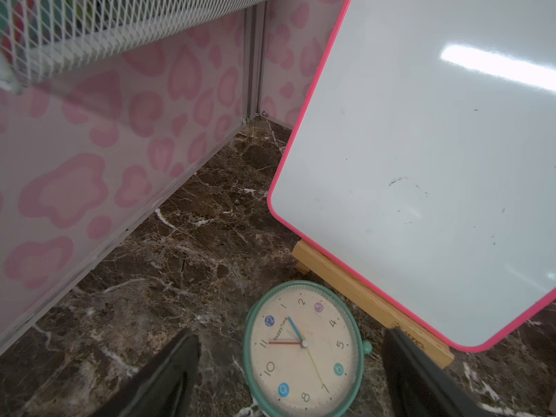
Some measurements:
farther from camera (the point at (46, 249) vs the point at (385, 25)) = point at (46, 249)
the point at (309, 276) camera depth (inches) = 12
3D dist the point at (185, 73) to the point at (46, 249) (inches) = 11
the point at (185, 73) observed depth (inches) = 14
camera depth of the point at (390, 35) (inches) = 7
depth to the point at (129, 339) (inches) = 10
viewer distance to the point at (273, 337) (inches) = 9
